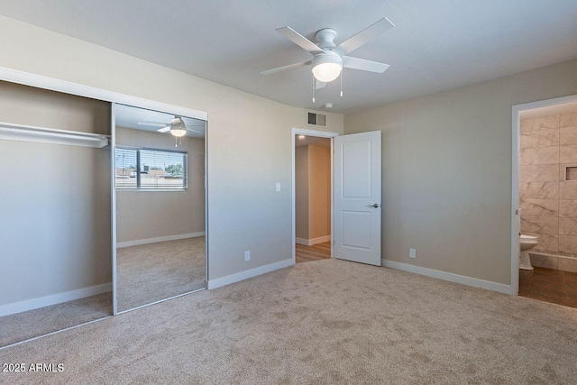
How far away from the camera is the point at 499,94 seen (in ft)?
10.9

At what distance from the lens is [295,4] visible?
1964mm

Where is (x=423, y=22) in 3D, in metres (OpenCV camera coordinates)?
(1.06, -1.34, 2.20)

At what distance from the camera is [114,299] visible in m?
2.69

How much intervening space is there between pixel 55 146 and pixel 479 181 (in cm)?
486

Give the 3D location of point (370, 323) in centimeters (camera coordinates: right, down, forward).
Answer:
(74, 118, 253)

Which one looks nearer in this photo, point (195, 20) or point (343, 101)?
point (195, 20)

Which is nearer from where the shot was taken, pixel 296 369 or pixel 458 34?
pixel 296 369

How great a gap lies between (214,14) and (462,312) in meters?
3.45

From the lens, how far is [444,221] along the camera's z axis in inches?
149

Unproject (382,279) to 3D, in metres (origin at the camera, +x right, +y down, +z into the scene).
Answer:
(1.26, 1.17, 3.73)

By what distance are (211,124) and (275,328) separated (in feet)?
7.90

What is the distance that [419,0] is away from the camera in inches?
76.9

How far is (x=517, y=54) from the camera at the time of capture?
2730mm

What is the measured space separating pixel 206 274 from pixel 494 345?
2884mm

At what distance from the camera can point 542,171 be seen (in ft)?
14.8

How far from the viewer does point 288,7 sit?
2.01 m

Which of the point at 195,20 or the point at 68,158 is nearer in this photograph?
the point at 195,20

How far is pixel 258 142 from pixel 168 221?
1.60 m

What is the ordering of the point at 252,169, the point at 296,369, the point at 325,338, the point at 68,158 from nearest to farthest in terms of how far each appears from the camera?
the point at 296,369 < the point at 325,338 < the point at 68,158 < the point at 252,169

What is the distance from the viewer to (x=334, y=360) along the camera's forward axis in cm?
199

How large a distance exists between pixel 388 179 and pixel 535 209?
99.6 inches

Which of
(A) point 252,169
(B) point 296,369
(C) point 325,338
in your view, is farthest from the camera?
(A) point 252,169
